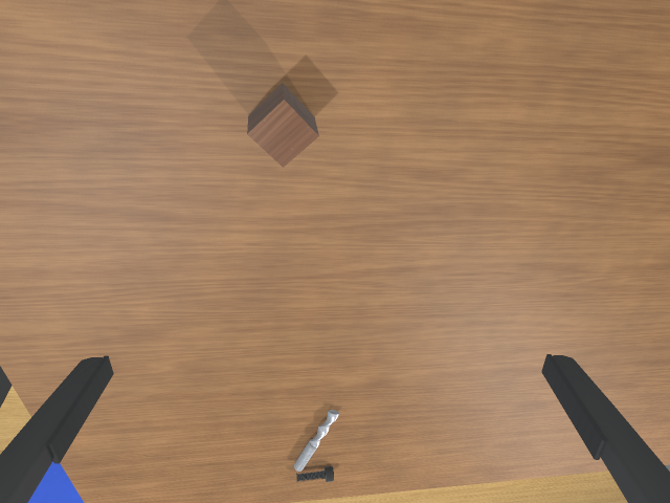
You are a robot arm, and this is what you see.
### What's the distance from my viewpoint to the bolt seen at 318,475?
591mm

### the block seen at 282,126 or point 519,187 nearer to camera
the block seen at 282,126

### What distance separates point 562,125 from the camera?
323mm

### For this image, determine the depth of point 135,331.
398mm

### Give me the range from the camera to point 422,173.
333mm

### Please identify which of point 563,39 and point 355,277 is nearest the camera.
point 563,39

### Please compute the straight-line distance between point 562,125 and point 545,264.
141mm

